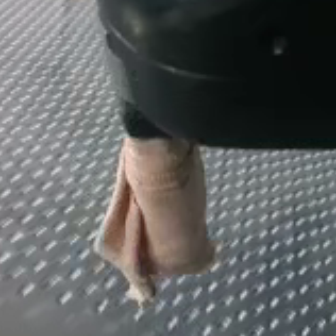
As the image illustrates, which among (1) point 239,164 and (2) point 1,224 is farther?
(1) point 239,164

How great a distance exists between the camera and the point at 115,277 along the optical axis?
38.6cm

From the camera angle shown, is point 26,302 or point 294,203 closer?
point 26,302

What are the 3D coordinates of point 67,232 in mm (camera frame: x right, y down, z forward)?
(-62, 41, 411)

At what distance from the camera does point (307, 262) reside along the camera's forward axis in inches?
17.36

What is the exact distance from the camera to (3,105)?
20.84 inches

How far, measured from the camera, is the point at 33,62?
606 mm

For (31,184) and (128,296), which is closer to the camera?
(128,296)

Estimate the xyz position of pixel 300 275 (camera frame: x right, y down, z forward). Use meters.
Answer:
(0.089, 0.073, 0.427)

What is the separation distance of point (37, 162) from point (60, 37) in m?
0.237

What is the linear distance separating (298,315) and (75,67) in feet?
1.110

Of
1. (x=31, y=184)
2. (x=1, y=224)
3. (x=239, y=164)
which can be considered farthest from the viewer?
(x=239, y=164)

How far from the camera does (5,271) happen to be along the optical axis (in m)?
0.371

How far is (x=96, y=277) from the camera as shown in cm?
38.2

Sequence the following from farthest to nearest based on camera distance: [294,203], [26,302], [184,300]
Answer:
[294,203], [184,300], [26,302]

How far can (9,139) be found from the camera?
48.9cm

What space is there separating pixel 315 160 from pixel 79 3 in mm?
351

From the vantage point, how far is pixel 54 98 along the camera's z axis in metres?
0.559

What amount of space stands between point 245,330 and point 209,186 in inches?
6.01

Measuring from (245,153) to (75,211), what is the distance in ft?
0.588

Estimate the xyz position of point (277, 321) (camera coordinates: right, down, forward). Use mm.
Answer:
(66, 94, 383)

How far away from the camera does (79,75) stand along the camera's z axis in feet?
1.989

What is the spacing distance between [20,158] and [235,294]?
183 millimetres
